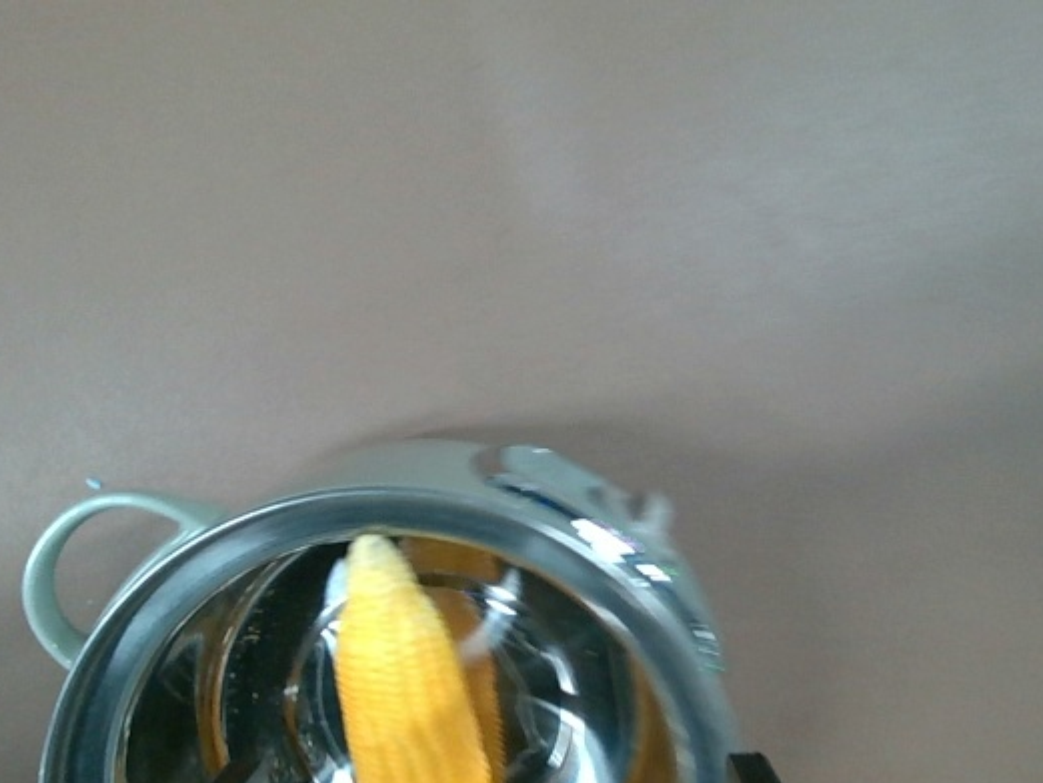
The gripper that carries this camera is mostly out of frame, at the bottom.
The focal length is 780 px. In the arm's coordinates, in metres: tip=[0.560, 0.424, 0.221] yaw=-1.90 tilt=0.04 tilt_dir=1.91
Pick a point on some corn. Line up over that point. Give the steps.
Corn: pixel (421, 771)
Going straight down, the gripper lands at: (539, 544)
Error right in the image: about -0.036 m
Error up in the image: about -0.052 m
Image right, in the arm's axes = (cos(yaw), sin(yaw)) = (cos(-1.90), sin(-1.90)) = (-0.323, -0.946)
Image up, in the arm's axes = (-sin(yaw), cos(yaw)) = (0.946, -0.323)
Move = error right * image right + error up * image up = -0.036 * (-0.323, -0.946) + (-0.052) * (0.946, -0.323) = (-0.038, 0.051) m
Target = tip + move = (0.560, 0.424) + (-0.038, 0.051) = (0.522, 0.475) m
Distance to move = sqrt((-0.038)^2 + 0.051^2) = 0.064 m
Lined up before moving (within 0.02 m)? 0.064 >= 0.02, so no
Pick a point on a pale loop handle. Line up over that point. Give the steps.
Pale loop handle: pixel (61, 639)
Going straight down, the gripper lands at: (539, 544)
Error right in the image: about -0.156 m
Error up in the image: about -0.005 m
Image right, in the arm's axes = (cos(yaw), sin(yaw)) = (cos(-1.90), sin(-1.90)) = (-0.323, -0.946)
Image up, in the arm's axes = (-sin(yaw), cos(yaw)) = (0.946, -0.323)
Move = error right * image right + error up * image up = -0.156 * (-0.323, -0.946) + (-0.005) * (0.946, -0.323) = (0.046, 0.149) m
Target = tip + move = (0.560, 0.424) + (0.046, 0.149) = (0.606, 0.573) m
Distance to move = sqrt(0.046^2 + 0.149^2) = 0.156 m
Lined up before moving (within 0.02 m)? 0.156 >= 0.02, so no
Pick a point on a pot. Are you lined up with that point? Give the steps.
Pot: pixel (199, 671)
Going straight down, the gripper lands at: (539, 544)
Error right in the image: about -0.128 m
Error up in the image: about -0.030 m
Image right, in the arm's axes = (cos(yaw), sin(yaw)) = (cos(-1.90), sin(-1.90)) = (-0.323, -0.946)
Image up, in the arm's axes = (-sin(yaw), cos(yaw)) = (0.946, -0.323)
Move = error right * image right + error up * image up = -0.128 * (-0.323, -0.946) + (-0.030) * (0.946, -0.323) = (0.013, 0.131) m
Target = tip + move = (0.560, 0.424) + (0.013, 0.131) = (0.573, 0.555) m
Distance to move = sqrt(0.013^2 + 0.131^2) = 0.132 m
Lined up (within 0.02 m)? 0.132 >= 0.02, so no
